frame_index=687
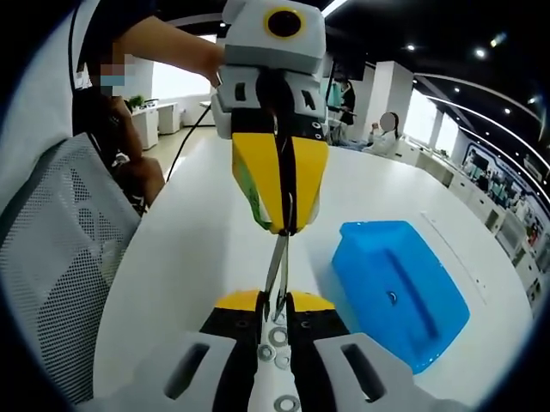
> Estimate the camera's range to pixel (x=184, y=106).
Close to 336.2 cm.
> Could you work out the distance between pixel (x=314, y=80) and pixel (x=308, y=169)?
Straight line: 9.3 cm.
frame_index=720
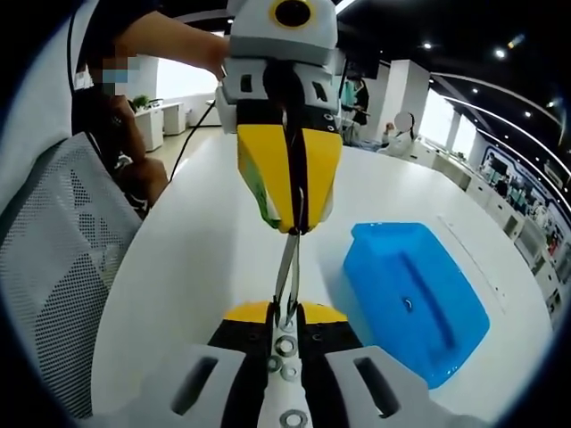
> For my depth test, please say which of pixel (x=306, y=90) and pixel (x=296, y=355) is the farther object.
That would be pixel (x=296, y=355).
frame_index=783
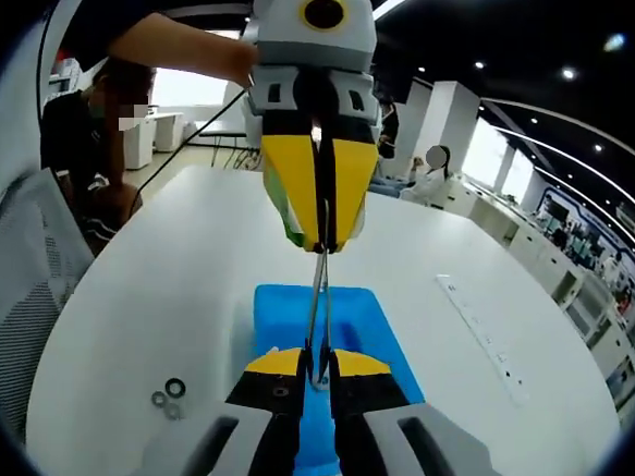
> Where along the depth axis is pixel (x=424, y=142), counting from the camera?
Maybe 371.9 cm.
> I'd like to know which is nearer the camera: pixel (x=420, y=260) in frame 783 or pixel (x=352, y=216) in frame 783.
The nearer one is pixel (x=352, y=216) in frame 783.
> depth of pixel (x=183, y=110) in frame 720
Roughly 309.9 cm.
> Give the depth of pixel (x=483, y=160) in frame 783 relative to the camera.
It's about 401.0 cm away.
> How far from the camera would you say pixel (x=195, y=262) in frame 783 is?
I'd estimate 27.8 cm.
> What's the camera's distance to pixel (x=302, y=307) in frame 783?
22.6 cm from the camera.
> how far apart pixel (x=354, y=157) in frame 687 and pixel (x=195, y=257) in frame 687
Close to 63.2 cm.
